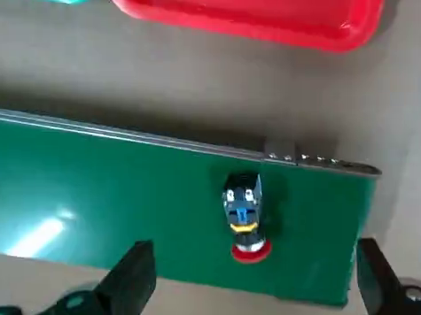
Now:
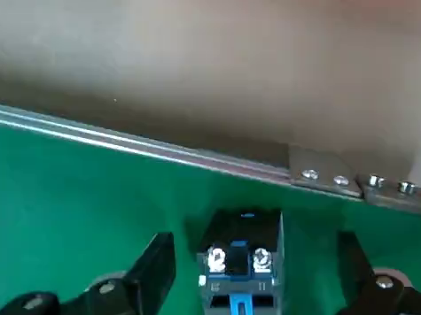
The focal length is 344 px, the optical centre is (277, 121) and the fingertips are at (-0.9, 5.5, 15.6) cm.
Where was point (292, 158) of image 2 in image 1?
[266, 145]
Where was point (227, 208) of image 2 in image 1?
[233, 173]
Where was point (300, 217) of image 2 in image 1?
[269, 176]
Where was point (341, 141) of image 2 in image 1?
[296, 132]
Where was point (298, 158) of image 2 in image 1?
[269, 146]
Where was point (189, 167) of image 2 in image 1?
[214, 155]
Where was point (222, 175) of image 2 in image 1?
[230, 158]
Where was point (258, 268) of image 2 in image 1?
[247, 198]
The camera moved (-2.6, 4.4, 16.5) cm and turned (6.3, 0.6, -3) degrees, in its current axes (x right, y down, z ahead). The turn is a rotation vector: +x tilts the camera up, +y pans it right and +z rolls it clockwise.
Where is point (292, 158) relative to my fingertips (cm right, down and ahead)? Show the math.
Match in image 1: (266, 145)
Lens distortion: small
Corrected for the turn = (266, 145) rotated by (-6.3, -0.6, 3) degrees = (260, 183)
Disparity in x = 260 - 292 = -32 px
Pixels from centre = 260 - 277 = -17 px
Depth = (focal length * move right - pixels from centre * move ahead) / disparity = (344 * (-2.6) - (-17) * 16.5) / (-32) = (-894.4 - (-280.5)) / (-32) = -613.9 / (-32) = 19.2 cm
Right of the camera = (x - centre x) * depth / focal length = (292 - 277) * 19.2 / 344 = 0.8 cm
Down from the camera = (y - centre y) * depth / focal length = (158 - 121) * 19.2 / 344 = 2.1 cm
Offset = (right, down, depth) - fingertips = (0.8, 2.1, 19.2) - (-0.9, 5.5, 15.6) = (1.7, -3.4, 3.6) cm
Is that point where the fingertips would close? no
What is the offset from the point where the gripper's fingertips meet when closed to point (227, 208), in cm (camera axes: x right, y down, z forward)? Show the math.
Match in image 1: (233, 173)
Lens distortion: small
Corrected for the turn = (233, 173) rotated by (-6.3, -0.6, 3) degrees = (225, 210)
Disparity in x = 225 - 227 = -2 px, too small to triangulate
Depth by eye ≈ 15.5 cm
Right of the camera = (x - centre x) * depth / focal length = (227 - 277) * 15.5 / 344 = -2.3 cm
Down from the camera = (y - centre y) * depth / focal length = (208 - 121) * 15.5 / 344 = 3.9 cm
Offset = (right, down, depth) - fingertips = (-2.3, 3.9, 15.5) - (-0.9, 5.5, 15.6) = (-1.4, -1.6, -0.1) cm
Is that point where the fingertips would close? maybe
